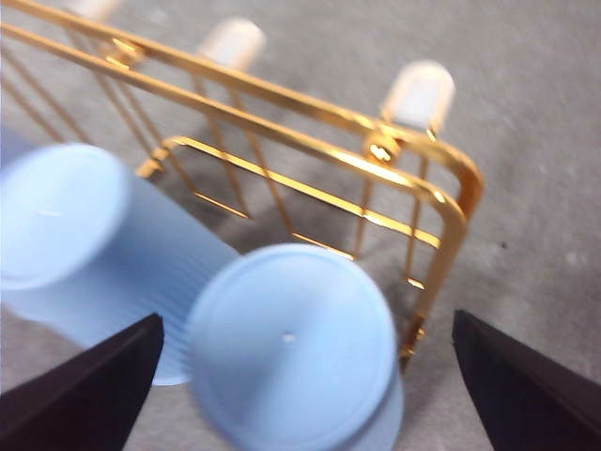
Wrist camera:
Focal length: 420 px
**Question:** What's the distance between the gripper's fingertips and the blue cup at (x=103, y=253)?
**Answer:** 7.0 cm

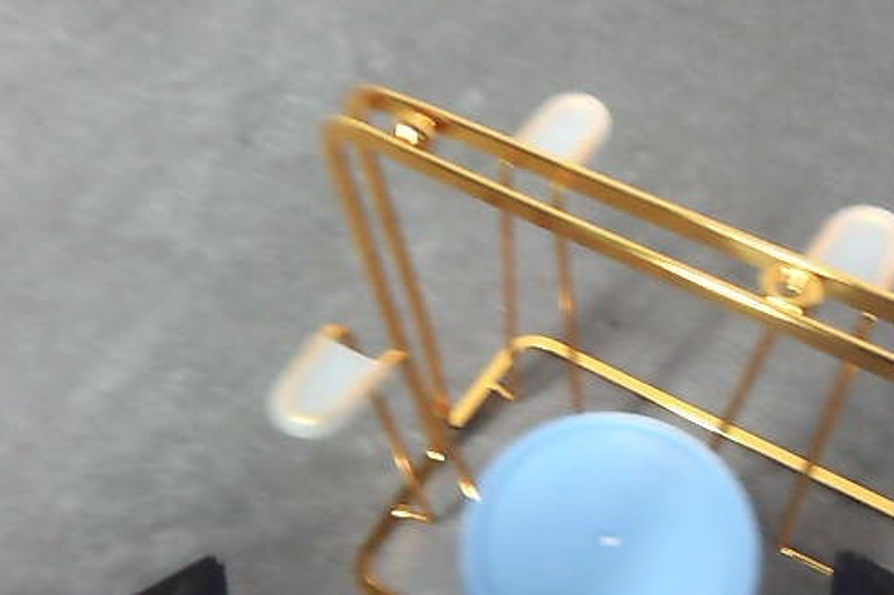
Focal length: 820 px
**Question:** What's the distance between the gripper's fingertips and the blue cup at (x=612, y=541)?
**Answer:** 3.6 cm

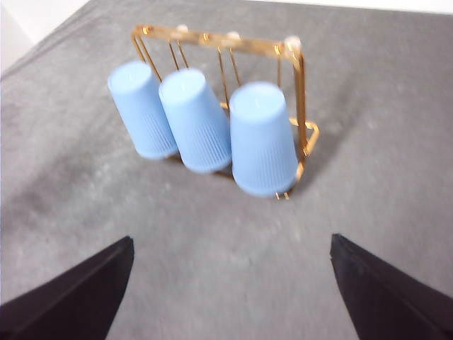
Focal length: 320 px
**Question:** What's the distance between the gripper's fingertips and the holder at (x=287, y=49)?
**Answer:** 25.1 cm

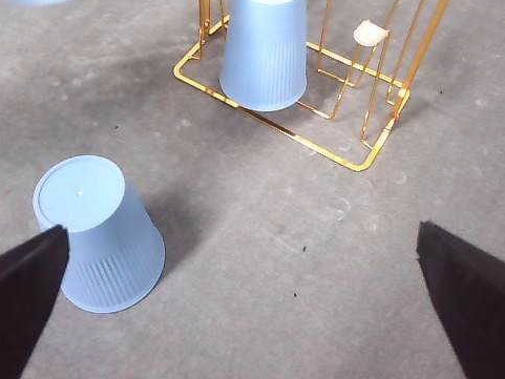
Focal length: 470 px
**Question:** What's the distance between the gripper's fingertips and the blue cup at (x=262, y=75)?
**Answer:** 28.9 cm

